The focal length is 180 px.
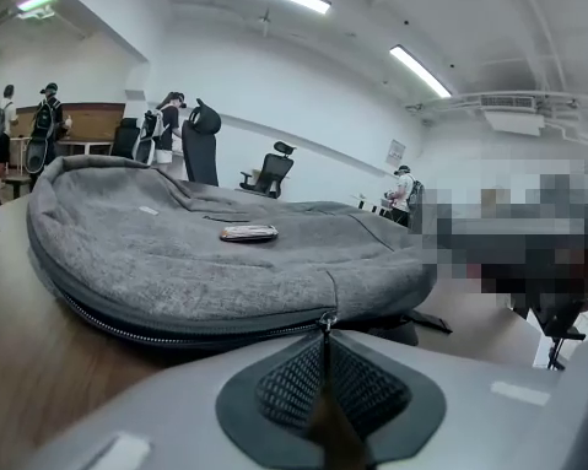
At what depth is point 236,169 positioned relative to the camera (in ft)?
10.48

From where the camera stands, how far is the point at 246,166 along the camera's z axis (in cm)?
320.0

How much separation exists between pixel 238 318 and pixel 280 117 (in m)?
3.53

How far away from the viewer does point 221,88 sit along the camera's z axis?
8.348 ft

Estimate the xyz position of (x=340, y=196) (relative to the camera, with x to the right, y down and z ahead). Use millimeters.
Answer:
(976, -819, 3798)

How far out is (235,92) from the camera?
262.2cm

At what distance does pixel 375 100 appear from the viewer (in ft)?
9.90

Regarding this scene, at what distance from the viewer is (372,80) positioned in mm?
2837

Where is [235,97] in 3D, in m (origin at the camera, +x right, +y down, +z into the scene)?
(-1.027, -2.243, 2.656)

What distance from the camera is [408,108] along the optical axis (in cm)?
310.6

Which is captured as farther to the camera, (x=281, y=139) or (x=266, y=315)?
(x=281, y=139)

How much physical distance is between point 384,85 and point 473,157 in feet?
7.28

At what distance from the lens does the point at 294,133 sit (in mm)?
3090

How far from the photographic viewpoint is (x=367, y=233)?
227mm

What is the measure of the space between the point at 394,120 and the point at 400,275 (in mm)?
4488

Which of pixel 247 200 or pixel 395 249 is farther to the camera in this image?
pixel 247 200

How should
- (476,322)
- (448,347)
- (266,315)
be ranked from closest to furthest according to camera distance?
1. (266,315)
2. (448,347)
3. (476,322)

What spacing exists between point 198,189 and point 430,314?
2.133 ft

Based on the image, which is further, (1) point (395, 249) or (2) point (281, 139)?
(2) point (281, 139)

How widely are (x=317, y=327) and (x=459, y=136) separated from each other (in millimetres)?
4622

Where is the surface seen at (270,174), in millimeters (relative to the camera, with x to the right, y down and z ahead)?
(-337, -843, 2563)

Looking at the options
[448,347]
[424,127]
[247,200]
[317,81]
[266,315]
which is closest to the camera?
[266,315]

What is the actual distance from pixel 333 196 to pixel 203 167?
3091 millimetres
